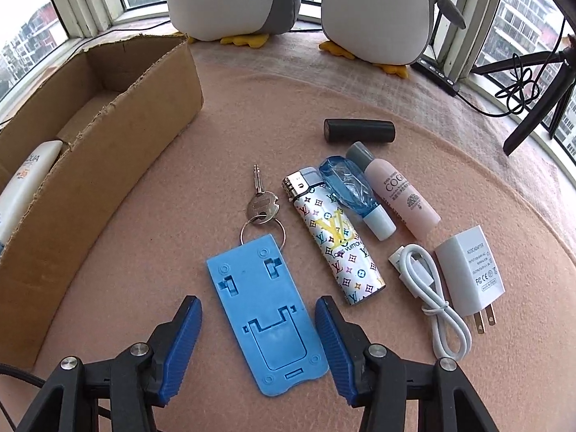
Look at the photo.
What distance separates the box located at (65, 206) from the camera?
10.3 centimetres.

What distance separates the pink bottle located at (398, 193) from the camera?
12.7 centimetres.

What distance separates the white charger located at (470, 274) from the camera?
10.0 centimetres.

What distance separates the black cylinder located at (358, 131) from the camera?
15.3 centimetres.

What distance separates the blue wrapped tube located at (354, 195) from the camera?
12.4 centimetres.

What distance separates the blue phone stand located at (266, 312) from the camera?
11.7 centimetres.

